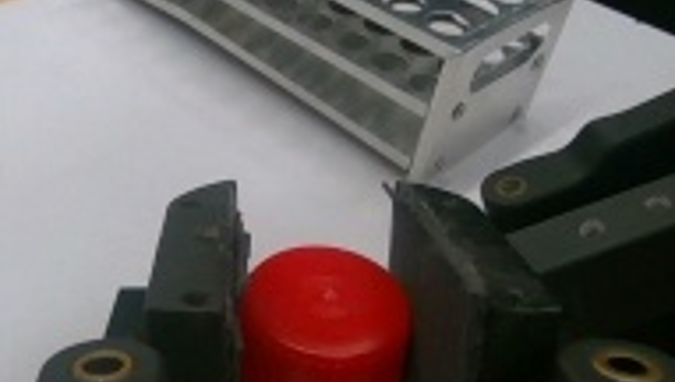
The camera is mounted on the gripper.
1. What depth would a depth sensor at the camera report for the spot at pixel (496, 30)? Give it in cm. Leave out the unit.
34.3
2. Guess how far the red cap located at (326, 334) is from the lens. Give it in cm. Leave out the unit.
9.3
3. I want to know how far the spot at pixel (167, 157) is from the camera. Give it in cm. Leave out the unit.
35.4
